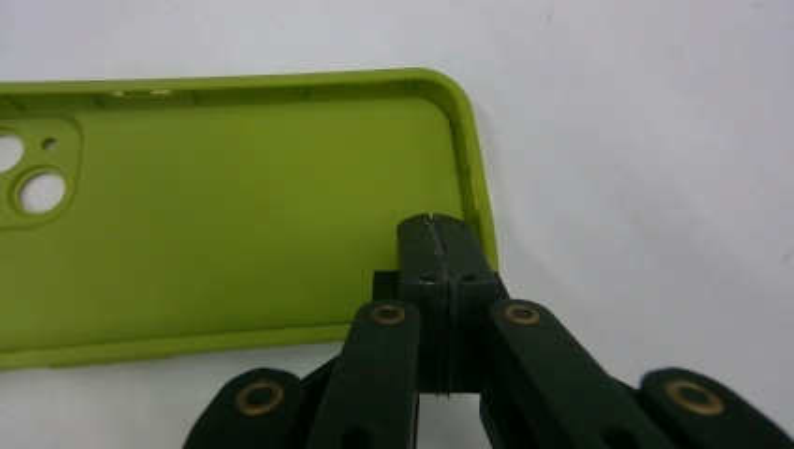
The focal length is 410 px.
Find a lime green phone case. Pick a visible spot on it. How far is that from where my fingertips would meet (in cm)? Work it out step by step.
Where the fingertips would meet: at (428, 247), depth: about 11.2 cm
Lime green phone case: at (246, 182), depth: about 12.0 cm
Ahead = object depth - fingertip depth = 12.0 - 11.2 = 0.8 cm
Right of the fingertips: about -5.3 cm
Down from the fingertips: about -1.9 cm
Straight-line distance = sqrt(ahead^2 + right^2 + down^2) = sqrt(0.8^2 + (-5.3)^2 + (-1.9)^2) = 5.7 cm
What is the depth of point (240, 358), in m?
0.11
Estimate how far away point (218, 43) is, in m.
0.13
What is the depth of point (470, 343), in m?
0.07
